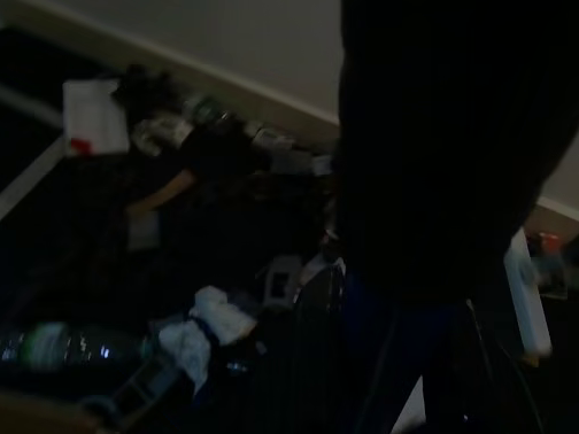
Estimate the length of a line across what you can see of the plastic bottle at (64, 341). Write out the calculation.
Actual span ≈ 5.0 cm
Opposite edges: (64, 324), (64, 365)
Apparent span = 365 - 324 = 41 px
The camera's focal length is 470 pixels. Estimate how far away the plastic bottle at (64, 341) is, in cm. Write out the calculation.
Distance = focal length * actual span / apparent span = 470 * 5.0 / 41 = 57.3 cm
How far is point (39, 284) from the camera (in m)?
0.625
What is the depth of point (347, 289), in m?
0.073
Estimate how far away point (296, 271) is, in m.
0.743
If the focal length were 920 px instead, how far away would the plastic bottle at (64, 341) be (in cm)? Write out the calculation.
Distance = focal length * actual span / apparent span = 920 * 5.0 / 41 = 112.2 cm
